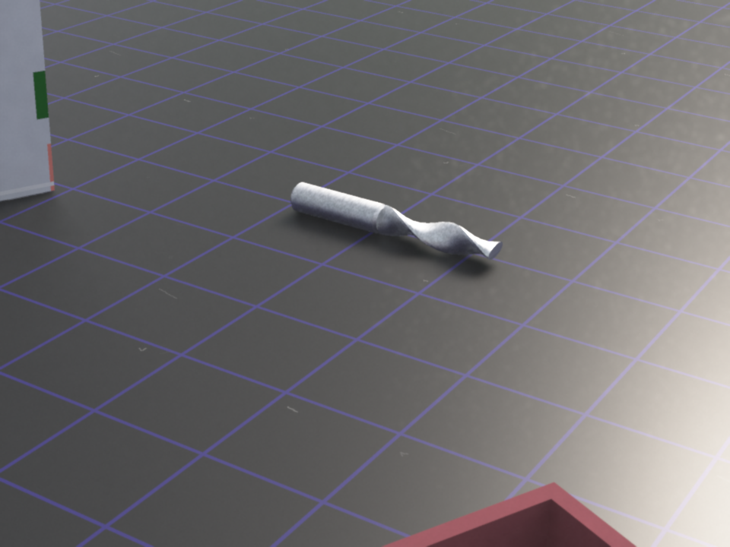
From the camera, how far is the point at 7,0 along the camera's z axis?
52.3cm

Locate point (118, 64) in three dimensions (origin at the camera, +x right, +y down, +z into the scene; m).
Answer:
(-0.132, -0.112, 0.723)

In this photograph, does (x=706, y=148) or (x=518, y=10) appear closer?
(x=706, y=148)

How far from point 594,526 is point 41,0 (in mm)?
621

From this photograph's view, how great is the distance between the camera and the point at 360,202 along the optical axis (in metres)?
0.54

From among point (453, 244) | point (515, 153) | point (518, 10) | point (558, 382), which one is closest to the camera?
point (558, 382)

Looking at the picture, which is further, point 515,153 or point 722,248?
point 515,153

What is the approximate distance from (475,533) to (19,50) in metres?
0.31

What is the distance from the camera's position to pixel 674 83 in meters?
0.72

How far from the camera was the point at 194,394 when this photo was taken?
1.392 ft

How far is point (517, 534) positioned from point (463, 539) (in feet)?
0.06

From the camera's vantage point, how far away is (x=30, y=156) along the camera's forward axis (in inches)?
21.81

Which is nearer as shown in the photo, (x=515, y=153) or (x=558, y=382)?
(x=558, y=382)

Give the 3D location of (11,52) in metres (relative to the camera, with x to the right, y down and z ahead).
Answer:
(-0.139, -0.087, 0.532)

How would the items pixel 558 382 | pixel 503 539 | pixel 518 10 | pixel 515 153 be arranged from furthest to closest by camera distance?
pixel 518 10 → pixel 515 153 → pixel 558 382 → pixel 503 539

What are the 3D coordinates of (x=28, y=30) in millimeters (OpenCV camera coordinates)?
(-132, -96, 532)

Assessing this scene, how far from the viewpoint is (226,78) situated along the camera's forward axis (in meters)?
0.71

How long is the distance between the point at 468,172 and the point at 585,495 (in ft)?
0.80

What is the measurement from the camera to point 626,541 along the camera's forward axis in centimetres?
31.1

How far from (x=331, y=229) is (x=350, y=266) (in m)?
0.03

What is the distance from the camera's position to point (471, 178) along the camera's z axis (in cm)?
59.3

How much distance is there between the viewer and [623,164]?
2.011ft

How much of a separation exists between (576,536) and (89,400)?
169 mm
